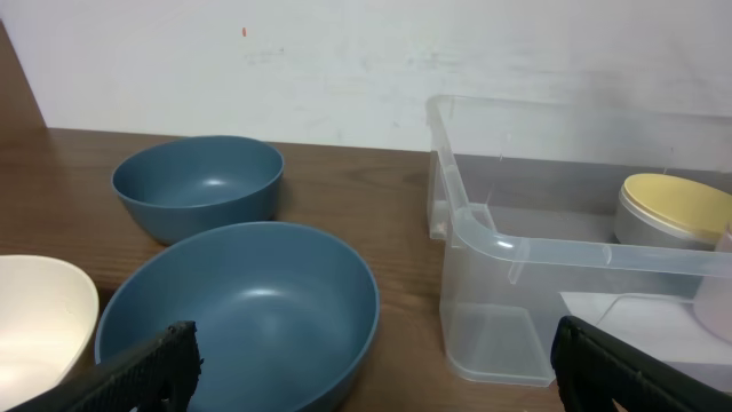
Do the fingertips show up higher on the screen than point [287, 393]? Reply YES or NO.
YES.
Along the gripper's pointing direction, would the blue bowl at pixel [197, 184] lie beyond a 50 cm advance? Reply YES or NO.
NO.
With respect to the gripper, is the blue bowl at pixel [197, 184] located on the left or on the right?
left
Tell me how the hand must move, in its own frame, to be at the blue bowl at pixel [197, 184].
21.4 cm left, 10.6 cm down, 35.5 cm forward.
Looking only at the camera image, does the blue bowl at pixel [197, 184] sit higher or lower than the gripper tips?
Higher.
